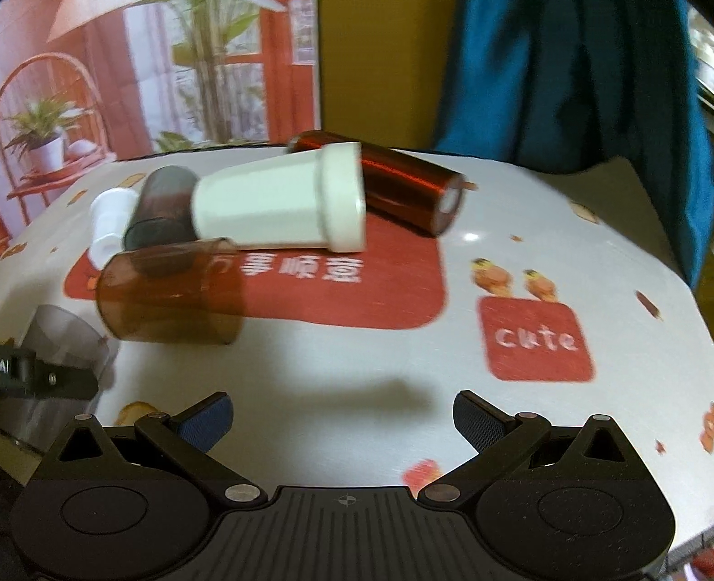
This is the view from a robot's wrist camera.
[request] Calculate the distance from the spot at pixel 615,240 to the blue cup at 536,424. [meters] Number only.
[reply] No blue cup visible
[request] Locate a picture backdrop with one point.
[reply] 132,77
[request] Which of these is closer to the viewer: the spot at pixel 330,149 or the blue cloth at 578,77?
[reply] spot at pixel 330,149
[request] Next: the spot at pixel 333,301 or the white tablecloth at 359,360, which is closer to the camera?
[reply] white tablecloth at 359,360
